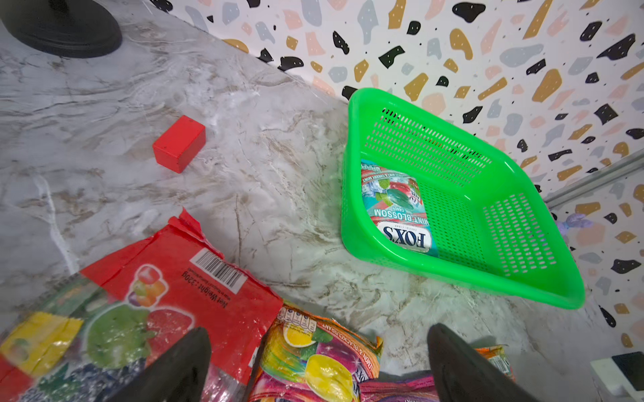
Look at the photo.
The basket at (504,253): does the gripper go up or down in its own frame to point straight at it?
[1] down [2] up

[1] down

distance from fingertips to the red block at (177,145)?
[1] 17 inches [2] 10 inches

[2] 10 inches

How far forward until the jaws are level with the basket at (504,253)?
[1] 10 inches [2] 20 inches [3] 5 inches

[1] 10 inches

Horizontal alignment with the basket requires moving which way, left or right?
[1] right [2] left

[1] right

